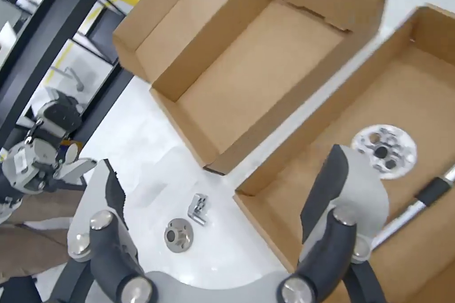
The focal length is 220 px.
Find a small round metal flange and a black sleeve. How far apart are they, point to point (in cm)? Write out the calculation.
Small round metal flange: pixel (175, 235), depth ≈ 35.3 cm
Black sleeve: pixel (433, 192), depth ≈ 22.9 cm
Offset across the image ≈ 33.4 cm
Depth offset = 35.3 − 22.9 = 12.4 cm
Distance = √(offset across the image² + depth offset²) = √(33.4² + 12.4²) = 35.6 cm
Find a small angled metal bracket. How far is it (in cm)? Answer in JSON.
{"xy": [199, 209], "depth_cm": 35.8}
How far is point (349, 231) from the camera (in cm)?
7.0
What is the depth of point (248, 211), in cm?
25.5
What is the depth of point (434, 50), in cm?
26.3
